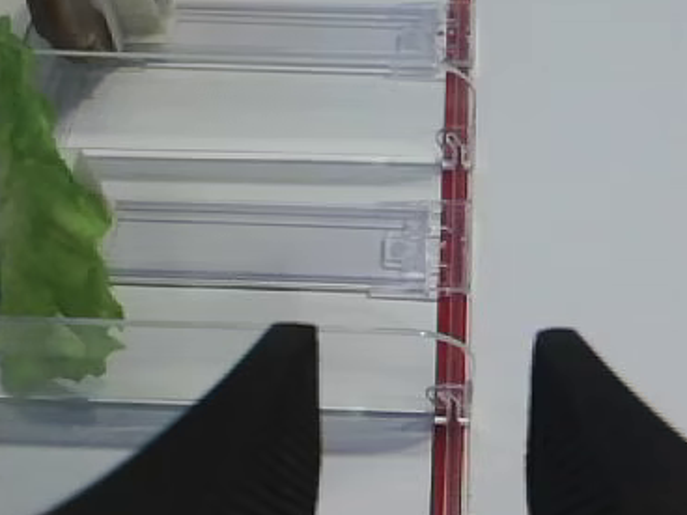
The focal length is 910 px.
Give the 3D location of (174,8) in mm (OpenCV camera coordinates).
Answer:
(-74, -110, 406)

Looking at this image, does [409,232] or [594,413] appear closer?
[594,413]

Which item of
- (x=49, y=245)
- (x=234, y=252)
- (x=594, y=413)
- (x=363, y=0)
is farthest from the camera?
(x=363, y=0)

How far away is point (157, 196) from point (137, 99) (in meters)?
0.052

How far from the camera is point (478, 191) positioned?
0.340m

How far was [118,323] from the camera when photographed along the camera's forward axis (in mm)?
293

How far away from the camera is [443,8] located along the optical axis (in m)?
0.396

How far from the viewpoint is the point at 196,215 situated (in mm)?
348

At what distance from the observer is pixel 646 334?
306 mm

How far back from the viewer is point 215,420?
3.66 inches

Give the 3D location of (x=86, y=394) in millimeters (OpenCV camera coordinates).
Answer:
(-82, 44, 312)

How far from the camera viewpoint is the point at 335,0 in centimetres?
40.4

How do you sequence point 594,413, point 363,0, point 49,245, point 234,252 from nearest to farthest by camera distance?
point 594,413 → point 49,245 → point 234,252 → point 363,0

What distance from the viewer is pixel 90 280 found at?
0.296 m

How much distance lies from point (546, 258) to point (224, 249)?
0.383ft

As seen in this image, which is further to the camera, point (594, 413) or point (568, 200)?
point (568, 200)

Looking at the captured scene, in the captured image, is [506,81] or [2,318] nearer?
[2,318]

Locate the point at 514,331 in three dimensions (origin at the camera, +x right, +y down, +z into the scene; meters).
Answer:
(0.058, 0.025, 0.310)

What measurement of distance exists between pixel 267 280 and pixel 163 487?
0.249 meters

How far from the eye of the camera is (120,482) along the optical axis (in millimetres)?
82

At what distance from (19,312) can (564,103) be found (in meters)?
0.215

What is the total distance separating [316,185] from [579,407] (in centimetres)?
26.2

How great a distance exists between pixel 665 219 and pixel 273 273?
14.5 centimetres
